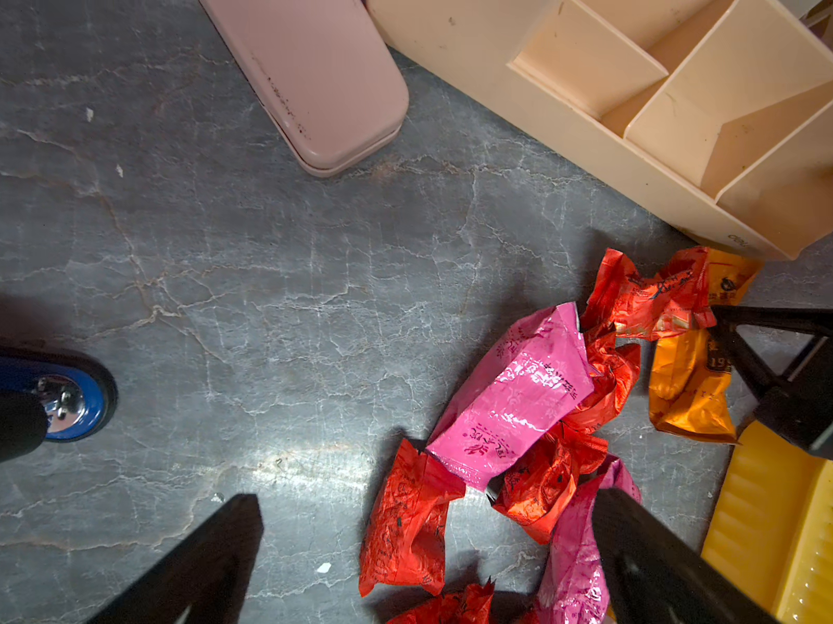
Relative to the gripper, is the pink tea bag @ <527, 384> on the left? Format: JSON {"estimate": false}
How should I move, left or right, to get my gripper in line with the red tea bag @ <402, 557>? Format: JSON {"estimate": "left"}
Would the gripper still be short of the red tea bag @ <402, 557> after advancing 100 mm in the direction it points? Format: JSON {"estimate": false}
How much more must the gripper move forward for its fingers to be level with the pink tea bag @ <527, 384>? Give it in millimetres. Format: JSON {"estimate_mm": 101}
